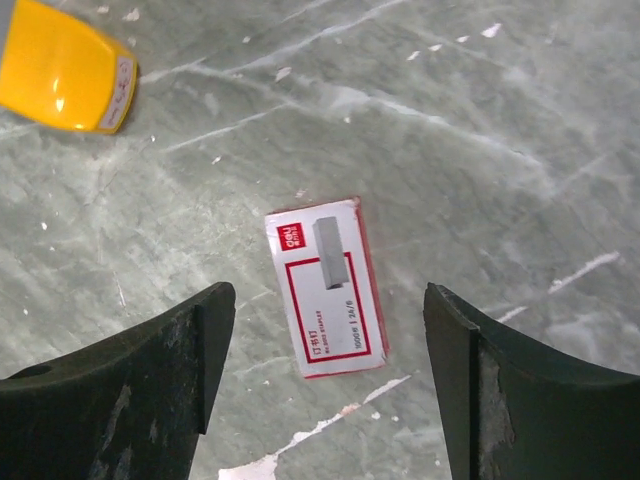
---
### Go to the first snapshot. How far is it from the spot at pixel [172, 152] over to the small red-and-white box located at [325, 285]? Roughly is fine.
9 centimeters

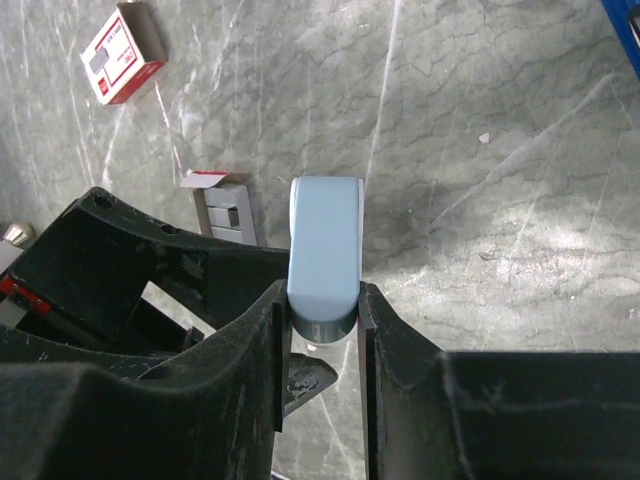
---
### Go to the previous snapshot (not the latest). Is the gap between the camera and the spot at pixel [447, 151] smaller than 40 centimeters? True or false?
True

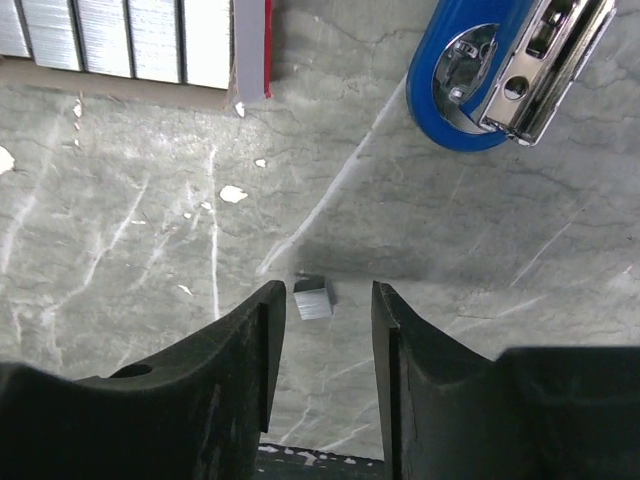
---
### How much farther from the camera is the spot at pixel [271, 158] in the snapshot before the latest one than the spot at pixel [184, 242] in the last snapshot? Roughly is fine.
9 centimeters

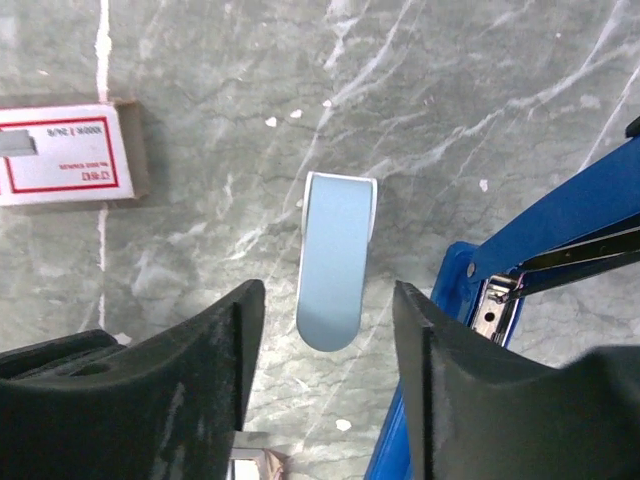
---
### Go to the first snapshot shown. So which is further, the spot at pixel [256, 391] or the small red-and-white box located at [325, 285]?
The spot at pixel [256, 391]

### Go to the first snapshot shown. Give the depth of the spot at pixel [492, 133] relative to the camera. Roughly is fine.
17 centimeters

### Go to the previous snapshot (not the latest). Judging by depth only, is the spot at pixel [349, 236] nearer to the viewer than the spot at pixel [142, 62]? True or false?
False

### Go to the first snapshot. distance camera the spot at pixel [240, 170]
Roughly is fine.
19 centimeters

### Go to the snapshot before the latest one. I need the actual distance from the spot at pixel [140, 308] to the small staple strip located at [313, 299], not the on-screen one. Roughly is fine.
7 centimeters

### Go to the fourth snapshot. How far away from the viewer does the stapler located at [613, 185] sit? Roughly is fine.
10 centimeters

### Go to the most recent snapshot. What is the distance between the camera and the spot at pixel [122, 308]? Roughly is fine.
20 centimeters

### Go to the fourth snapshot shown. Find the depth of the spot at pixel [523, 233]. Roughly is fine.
13 centimeters

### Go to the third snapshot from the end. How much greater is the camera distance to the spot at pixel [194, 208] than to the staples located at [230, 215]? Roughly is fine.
4 centimeters

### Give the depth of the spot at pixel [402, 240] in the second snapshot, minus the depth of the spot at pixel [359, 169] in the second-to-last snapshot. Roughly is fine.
7 centimeters

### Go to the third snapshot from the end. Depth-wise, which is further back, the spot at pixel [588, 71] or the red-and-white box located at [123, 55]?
The red-and-white box located at [123, 55]

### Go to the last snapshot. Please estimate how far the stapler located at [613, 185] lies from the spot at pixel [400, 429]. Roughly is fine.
15 centimeters

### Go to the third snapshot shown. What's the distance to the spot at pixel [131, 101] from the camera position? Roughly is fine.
13 centimeters

